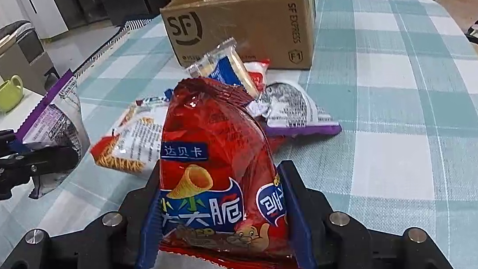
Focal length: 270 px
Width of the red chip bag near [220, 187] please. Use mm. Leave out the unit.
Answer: 43
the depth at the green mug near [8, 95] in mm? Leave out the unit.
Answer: 771
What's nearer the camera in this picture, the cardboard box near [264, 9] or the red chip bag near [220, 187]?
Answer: red chip bag
